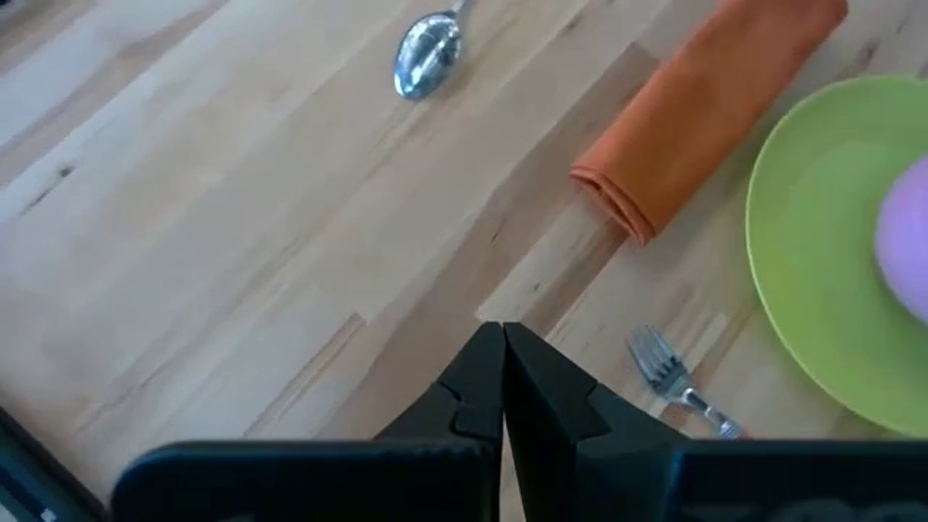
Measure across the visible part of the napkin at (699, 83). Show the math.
Real size ~ 7.4 cm
Edge pixels: (671, 58), (750, 129)
Size in pixels = sqrt((750 - 671)**2 + (129 - 58)**2) = 106 px
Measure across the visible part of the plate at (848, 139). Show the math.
Real size ~ 22.2 cm
Edge pixels: (837, 84), (837, 399)
Size in pixels = 399 - 84 = 315 px
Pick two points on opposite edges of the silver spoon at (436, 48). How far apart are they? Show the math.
Real size ~ 4.0 cm
Edge pixels: (406, 33), (458, 59)
Size in pixels = sqrt((458 - 406)**2 + (59 - 33)**2) = 58 px
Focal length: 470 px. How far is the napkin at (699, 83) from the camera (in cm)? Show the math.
Depth = focal length * real size / size in pixels = 470 * 7.4 / 106 = 32.8 cm
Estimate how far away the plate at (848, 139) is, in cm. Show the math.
Depth = focal length * real size / size in pixels = 470 * 22.2 / 315 = 33.1 cm
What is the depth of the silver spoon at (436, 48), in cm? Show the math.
Depth = focal length * real size / size in pixels = 470 * 4.0 / 58 = 32.4 cm
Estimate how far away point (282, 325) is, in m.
0.292
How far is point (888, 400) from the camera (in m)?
0.309
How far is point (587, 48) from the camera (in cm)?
34.2
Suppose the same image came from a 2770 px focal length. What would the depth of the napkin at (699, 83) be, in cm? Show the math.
Depth = focal length * real size / size in pixels = 2770 * 7.4 / 106 = 193.4 cm
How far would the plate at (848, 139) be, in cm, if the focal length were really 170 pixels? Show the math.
Depth = focal length * real size / size in pixels = 170 * 22.2 / 315 = 12.0 cm
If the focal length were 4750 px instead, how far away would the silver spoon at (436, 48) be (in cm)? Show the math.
Depth = focal length * real size / size in pixels = 4750 * 4.0 / 58 = 327.6 cm
